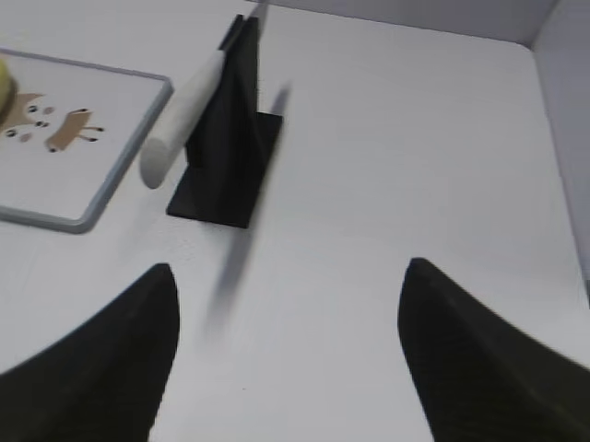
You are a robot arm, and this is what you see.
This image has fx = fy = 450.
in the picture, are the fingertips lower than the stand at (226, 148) Yes.
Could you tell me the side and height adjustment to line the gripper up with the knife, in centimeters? Left: 7.0 centimeters, then up: 0.4 centimeters.
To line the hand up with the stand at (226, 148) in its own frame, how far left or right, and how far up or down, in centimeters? Left: 5.3 centimeters, then down: 4.8 centimeters.
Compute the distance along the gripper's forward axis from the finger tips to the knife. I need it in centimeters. 19.6 centimeters.
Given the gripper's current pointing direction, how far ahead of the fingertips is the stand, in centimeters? 28.7 centimeters.
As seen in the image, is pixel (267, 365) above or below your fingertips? Below.
